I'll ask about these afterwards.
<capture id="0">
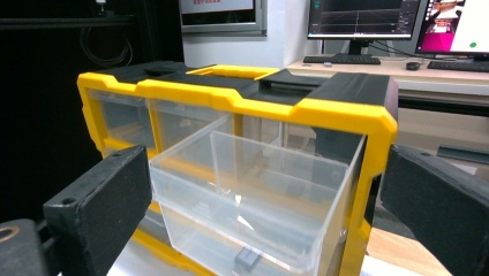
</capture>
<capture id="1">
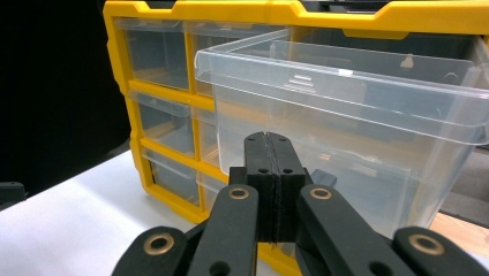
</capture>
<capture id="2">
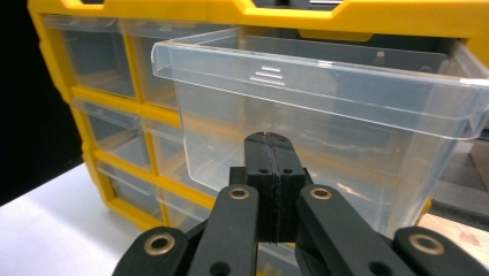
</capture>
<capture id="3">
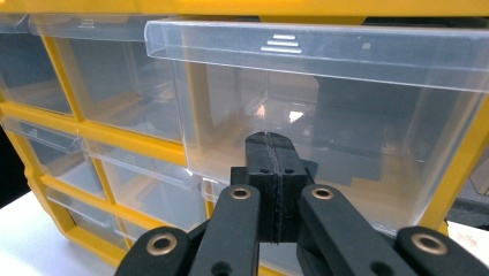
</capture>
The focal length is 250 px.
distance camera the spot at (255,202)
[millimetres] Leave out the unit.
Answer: 69
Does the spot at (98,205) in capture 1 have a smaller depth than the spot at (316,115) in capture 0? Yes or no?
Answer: no
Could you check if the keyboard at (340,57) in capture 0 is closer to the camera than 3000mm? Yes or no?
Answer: yes
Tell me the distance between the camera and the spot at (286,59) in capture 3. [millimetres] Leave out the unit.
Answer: 74
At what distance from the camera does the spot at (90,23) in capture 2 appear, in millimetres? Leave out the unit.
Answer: 230
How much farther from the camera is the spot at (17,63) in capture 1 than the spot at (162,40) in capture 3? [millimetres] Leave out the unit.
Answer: 933
